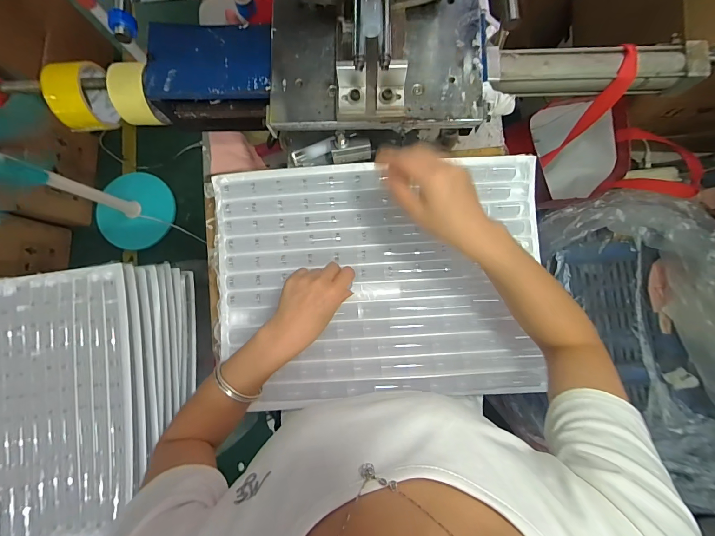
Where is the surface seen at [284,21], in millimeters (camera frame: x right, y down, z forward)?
(-88, -299, 397)

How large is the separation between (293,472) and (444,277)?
0.316 m

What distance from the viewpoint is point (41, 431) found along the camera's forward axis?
57.2 cm

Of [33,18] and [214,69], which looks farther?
[33,18]

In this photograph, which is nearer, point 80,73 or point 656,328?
point 80,73

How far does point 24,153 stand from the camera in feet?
3.192

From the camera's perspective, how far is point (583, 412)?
0.866ft

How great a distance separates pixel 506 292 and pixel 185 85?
46.0cm

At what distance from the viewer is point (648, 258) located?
71.6 cm

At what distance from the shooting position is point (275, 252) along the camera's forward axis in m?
0.470

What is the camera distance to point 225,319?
476mm

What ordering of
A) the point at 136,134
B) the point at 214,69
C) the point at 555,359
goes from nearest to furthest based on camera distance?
the point at 555,359 < the point at 214,69 < the point at 136,134

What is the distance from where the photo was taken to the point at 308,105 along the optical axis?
38.8cm

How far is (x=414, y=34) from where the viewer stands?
1.287ft

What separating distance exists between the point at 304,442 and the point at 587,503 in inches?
7.30

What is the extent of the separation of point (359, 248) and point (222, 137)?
13.35 inches

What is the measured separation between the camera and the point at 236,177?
1.559ft

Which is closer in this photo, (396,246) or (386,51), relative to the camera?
(386,51)

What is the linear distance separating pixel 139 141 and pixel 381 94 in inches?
47.09

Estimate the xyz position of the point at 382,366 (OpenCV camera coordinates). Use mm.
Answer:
(35, 137, 455)

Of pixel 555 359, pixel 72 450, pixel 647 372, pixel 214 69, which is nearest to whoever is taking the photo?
pixel 555 359

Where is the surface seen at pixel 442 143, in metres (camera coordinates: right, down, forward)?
(0.152, -0.223, 0.585)

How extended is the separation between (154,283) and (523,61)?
2.506ft
